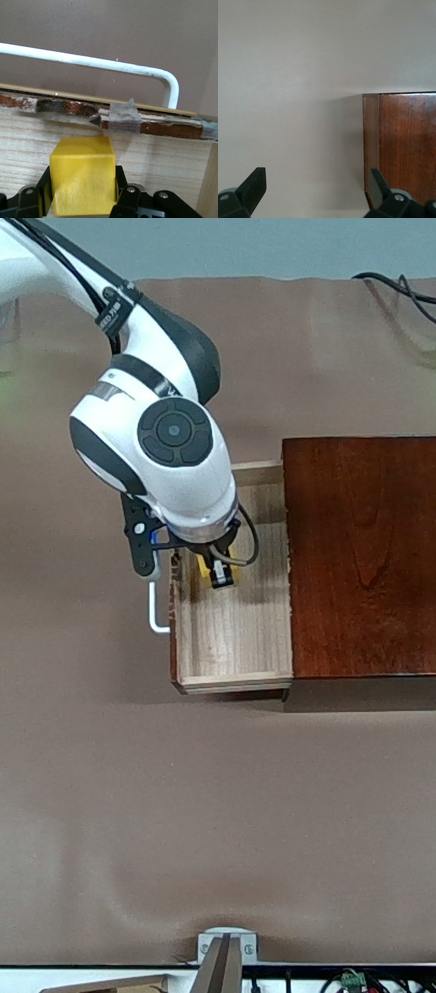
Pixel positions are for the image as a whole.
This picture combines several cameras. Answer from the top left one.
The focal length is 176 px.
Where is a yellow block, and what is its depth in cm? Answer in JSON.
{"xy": [82, 174], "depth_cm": 13.1}
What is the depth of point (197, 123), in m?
0.114
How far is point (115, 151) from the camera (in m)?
0.182
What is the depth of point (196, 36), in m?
0.272
